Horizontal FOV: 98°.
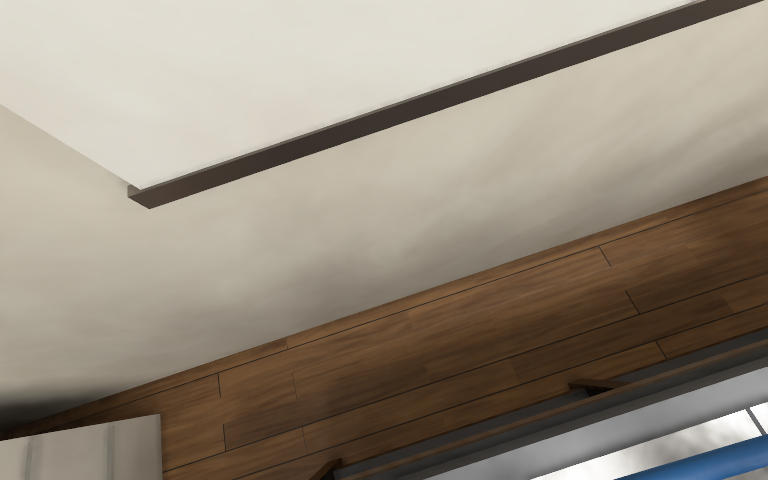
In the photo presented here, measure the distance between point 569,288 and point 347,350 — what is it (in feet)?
4.012

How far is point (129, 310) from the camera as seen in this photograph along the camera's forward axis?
0.932 metres

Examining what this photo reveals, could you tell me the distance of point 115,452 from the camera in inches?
58.87

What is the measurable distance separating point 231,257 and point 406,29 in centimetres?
67.0

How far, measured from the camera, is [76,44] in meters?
0.297

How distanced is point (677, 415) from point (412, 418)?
3.782 feet

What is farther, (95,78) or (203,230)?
(203,230)

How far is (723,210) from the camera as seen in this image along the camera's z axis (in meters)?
1.795

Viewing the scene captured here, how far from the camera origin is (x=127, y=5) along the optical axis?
283 millimetres

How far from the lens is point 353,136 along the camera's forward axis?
50.3 centimetres

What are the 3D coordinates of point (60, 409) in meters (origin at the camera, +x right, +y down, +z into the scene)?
(-1.763, 0.924, 1.813)

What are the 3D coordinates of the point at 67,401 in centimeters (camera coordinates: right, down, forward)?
(-161.1, 82.2, 169.3)

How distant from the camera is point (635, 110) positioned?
0.773 metres

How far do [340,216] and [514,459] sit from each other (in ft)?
2.198

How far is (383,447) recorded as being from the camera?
160.6 cm

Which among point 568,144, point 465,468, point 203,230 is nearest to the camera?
point 203,230

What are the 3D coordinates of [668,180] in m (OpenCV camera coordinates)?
(1.160, -0.243, 1.356)

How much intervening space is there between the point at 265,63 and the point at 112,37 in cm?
13.2

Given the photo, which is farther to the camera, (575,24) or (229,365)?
(229,365)

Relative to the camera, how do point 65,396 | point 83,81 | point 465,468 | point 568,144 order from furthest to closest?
point 65,396 > point 568,144 > point 465,468 > point 83,81

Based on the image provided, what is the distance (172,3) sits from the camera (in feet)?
0.954

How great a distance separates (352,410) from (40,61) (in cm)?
172.5

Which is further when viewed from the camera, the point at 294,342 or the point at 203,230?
the point at 294,342
